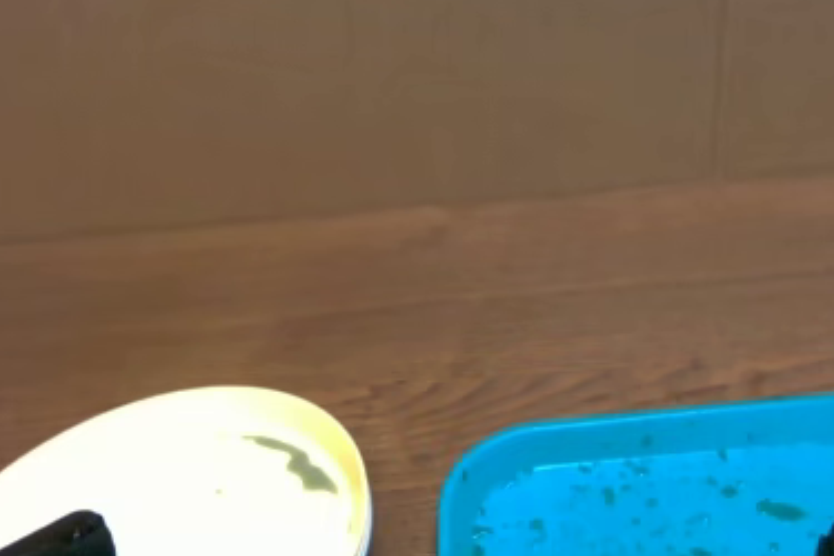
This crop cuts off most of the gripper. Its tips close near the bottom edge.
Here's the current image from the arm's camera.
How far to the left or right of where the gripper is pointing is the light blue plate seen at <632, 523> (cm)?
7.0 cm right
How far in the gripper's pointing direction does the light blue plate seen at <632, 523> lie beyond the fingertips (cm)?
About 15.8 cm
